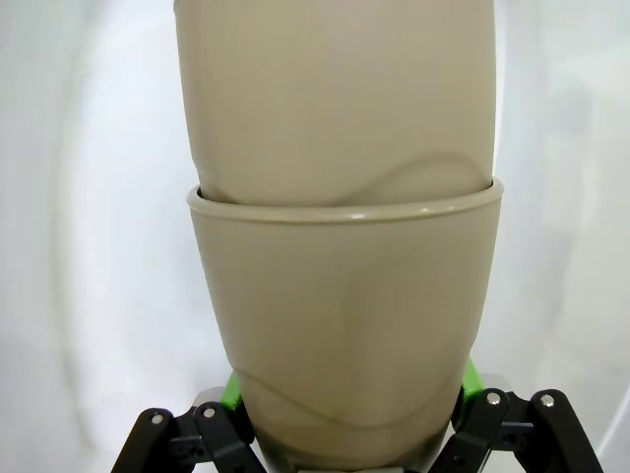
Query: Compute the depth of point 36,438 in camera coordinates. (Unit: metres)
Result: It's 0.219 m away.
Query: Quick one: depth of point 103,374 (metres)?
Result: I'd estimate 0.229 m.
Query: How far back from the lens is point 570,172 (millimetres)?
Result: Depth: 224 mm.
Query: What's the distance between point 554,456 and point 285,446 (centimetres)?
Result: 7.4 cm or so.
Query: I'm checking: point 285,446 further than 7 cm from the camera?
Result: Yes
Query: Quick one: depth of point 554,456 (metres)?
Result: Roughly 0.065 m.
